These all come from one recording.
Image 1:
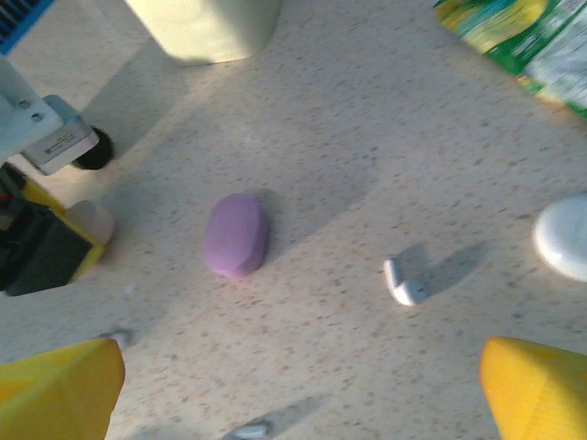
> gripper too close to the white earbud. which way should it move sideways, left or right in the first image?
left
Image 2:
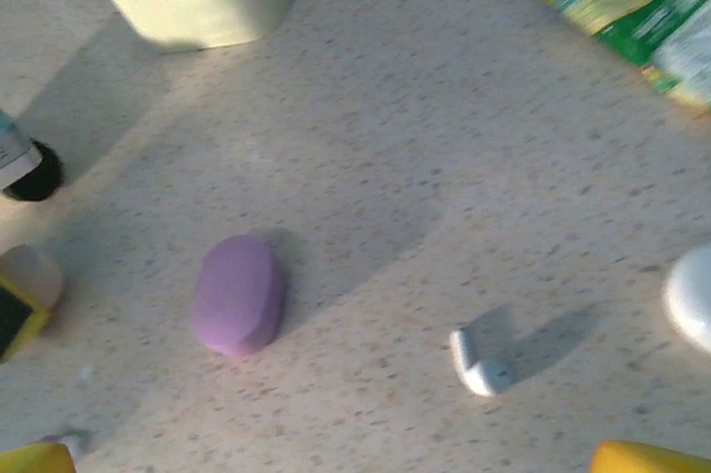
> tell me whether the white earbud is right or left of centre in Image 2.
right
